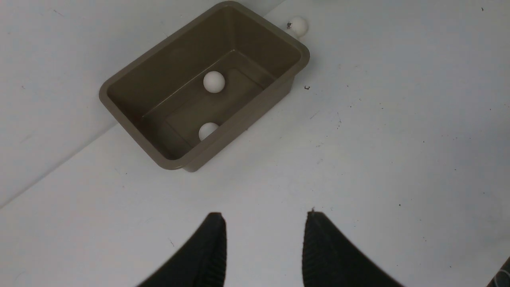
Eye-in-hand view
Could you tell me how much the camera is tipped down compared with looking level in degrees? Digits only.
58

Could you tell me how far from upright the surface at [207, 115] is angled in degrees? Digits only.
90

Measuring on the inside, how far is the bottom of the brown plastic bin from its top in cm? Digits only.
9.3

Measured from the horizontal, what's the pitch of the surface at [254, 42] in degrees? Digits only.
81

